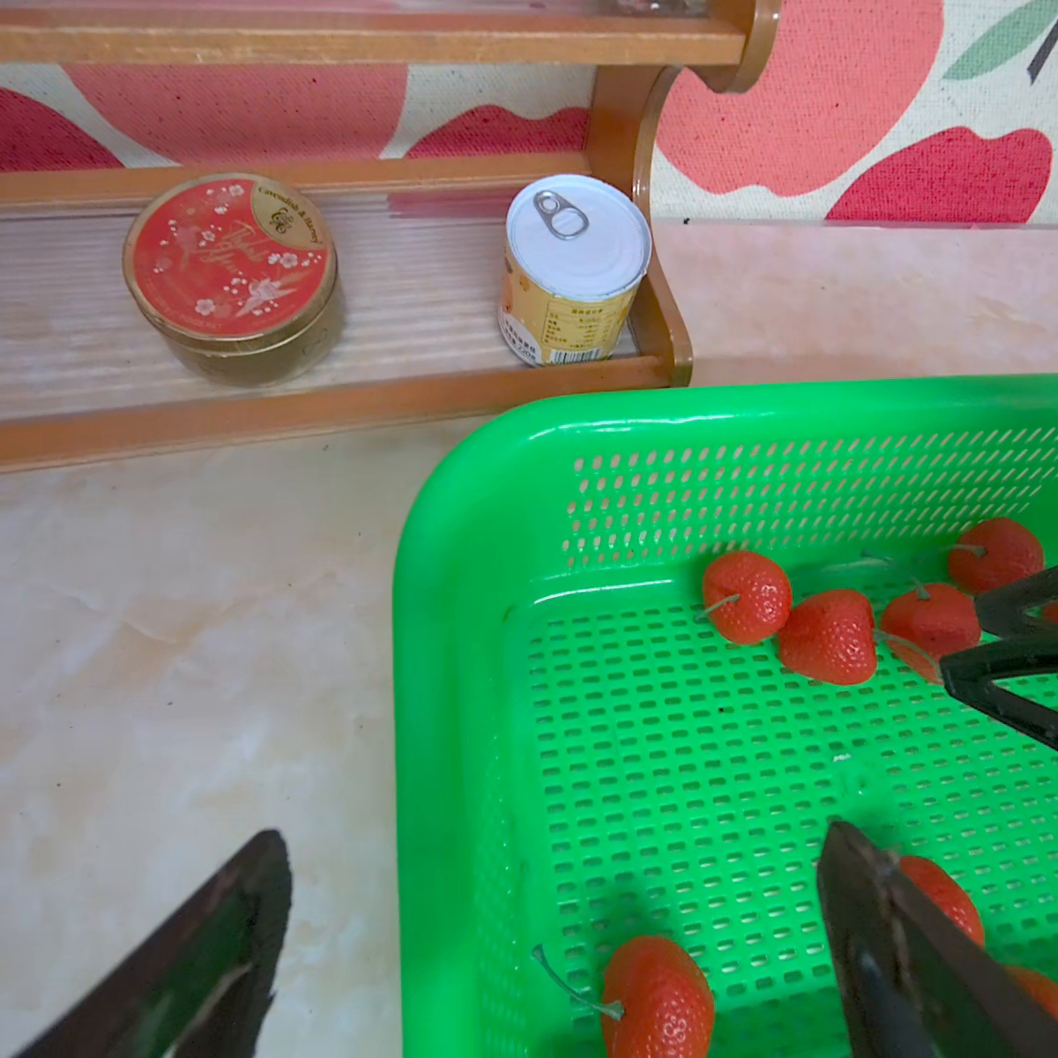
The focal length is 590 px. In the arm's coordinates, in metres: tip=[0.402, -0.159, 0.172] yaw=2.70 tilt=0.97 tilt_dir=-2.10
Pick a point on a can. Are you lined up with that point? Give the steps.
Can: pixel (577, 258)
Where the gripper would land if lowered vertically: (502, 856)
Gap right in the picture: about 0.027 m
Gap up in the picture: about 0.244 m
Picture right, in the arm's axes = (cos(yaw), sin(yaw)) = (cos(2.70), sin(2.70)) = (-0.904, 0.427)
Picture up, in the arm's axes = (-sin(yaw), cos(yaw)) = (-0.427, -0.904)
Move = gap right * picture right + gap up * picture up = 0.027 * (-0.904, 0.427) + 0.244 * (-0.427, -0.904) = (-0.129, -0.209) m
Goal = tip + move = (0.402, -0.159) + (-0.129, -0.209) = (0.273, -0.368) m
Length of the move = sqrt((-0.129)^2 + (-0.209)^2) = 0.246 m
Lined up (within 0.02 m)? 0.246 >= 0.02, so no
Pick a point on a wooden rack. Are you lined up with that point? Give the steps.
Wooden rack: pixel (394, 394)
Where the gripper would land if lowered vertically: (502, 856)
Gap right in the picture: about -0.059 m
Gap up in the picture: about 0.190 m
Picture right, in the arm's axes = (cos(yaw), sin(yaw)) = (cos(2.70), sin(2.70)) = (-0.904, 0.427)
Picture up, in the arm's axes = (-sin(yaw), cos(yaw)) = (-0.427, -0.904)
Move = gap right * picture right + gap up * picture up = -0.059 * (-0.904, 0.427) + 0.190 * (-0.427, -0.904) = (-0.028, -0.197) m
Goal = tip + move = (0.402, -0.159) + (-0.028, -0.197) = (0.374, -0.356) m
Length of the move = sqrt((-0.028)^2 + (-0.197)^2) = 0.199 m
Lined up (within 0.02 m)? 0.199 >= 0.02, so no
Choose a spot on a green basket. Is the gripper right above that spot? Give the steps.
Green basket: pixel (629, 773)
Where the gripper would land if lowered vertically: (502, 856)
Gap right in the picture: about 0.055 m
Gap up in the picture: about 0.029 m
Picture right, in the arm's axes = (cos(yaw), sin(yaw)) = (cos(2.70), sin(2.70)) = (-0.904, 0.427)
Picture up, in the arm's axes = (-sin(yaw), cos(yaw)) = (-0.427, -0.904)
Move = gap right * picture right + gap up * picture up = 0.055 * (-0.904, 0.427) + 0.029 * (-0.427, -0.904) = (-0.062, -0.003) m
Goal = tip + move = (0.402, -0.159) + (-0.062, -0.003) = (0.340, -0.162) m
Length of the move = sqrt((-0.062)^2 + (-0.003)^2) = 0.062 m
Lined up (within 0.02 m)? 0.062 >= 0.02, so no
